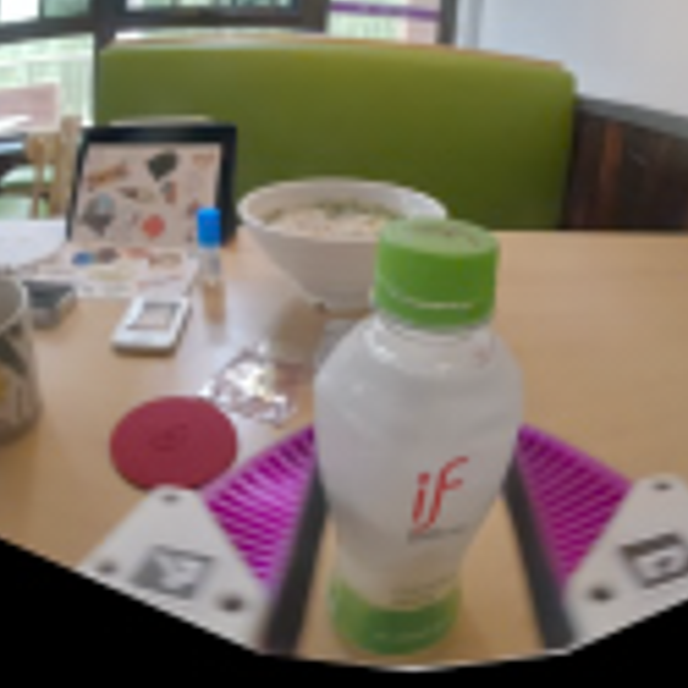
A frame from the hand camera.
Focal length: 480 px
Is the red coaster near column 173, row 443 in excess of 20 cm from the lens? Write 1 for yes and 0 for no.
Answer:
1
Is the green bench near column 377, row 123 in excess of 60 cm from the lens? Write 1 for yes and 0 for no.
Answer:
1
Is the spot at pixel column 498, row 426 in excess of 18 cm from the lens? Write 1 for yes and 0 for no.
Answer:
0
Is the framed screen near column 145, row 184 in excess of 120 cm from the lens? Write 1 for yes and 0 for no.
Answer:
0
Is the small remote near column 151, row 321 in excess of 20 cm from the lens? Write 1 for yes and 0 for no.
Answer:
1
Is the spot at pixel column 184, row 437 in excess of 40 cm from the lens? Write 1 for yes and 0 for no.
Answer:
0
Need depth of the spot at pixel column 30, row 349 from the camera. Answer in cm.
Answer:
Roughly 27.8 cm.
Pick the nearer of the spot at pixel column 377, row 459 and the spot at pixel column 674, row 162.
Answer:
The spot at pixel column 377, row 459.
